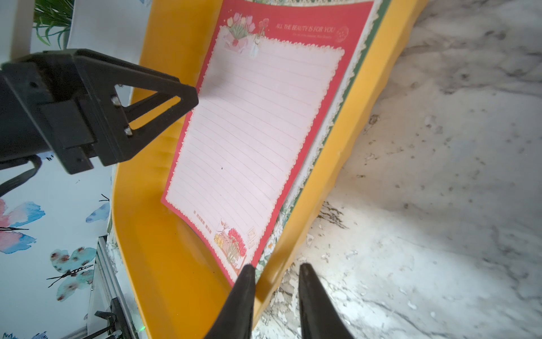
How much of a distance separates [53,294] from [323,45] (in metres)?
0.837

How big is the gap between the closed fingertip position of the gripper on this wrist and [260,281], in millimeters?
10

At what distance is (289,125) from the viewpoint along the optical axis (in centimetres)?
14.5

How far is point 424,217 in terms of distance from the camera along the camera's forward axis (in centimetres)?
11.5

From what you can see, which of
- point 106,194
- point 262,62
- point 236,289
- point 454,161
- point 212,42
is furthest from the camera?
point 106,194

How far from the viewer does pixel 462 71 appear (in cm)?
10.8

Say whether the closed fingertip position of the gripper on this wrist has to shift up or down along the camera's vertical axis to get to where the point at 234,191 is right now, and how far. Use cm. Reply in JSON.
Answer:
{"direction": "up", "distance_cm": 3.0}

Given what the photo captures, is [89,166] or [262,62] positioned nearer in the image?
[89,166]

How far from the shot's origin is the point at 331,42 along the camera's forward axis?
0.415ft

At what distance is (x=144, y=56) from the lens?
184 millimetres

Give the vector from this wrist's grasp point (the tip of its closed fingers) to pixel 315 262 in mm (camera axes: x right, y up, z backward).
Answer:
(35, -21, -60)

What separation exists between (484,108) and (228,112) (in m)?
0.181

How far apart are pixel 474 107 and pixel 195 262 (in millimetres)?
274

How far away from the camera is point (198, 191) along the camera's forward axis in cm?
21.7

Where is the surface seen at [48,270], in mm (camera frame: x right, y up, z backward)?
(-584, -247, -494)

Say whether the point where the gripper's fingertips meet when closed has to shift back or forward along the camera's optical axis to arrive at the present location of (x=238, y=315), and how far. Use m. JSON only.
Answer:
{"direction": "back", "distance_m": 0.031}

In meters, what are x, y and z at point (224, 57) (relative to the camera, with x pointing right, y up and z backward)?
(-0.048, 0.104, -0.192)

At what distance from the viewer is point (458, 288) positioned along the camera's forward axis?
4.14 inches

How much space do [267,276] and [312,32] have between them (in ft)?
0.485

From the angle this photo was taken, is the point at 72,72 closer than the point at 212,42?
Yes

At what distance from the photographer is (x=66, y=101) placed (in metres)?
0.112

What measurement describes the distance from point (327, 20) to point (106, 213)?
0.706 metres

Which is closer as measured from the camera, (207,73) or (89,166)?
(89,166)

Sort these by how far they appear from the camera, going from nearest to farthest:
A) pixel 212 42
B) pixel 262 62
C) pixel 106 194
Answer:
pixel 262 62, pixel 212 42, pixel 106 194

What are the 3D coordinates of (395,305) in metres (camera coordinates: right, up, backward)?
(0.079, -0.082, -0.122)

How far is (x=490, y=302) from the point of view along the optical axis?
0.098 metres

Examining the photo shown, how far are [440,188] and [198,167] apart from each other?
0.695ft
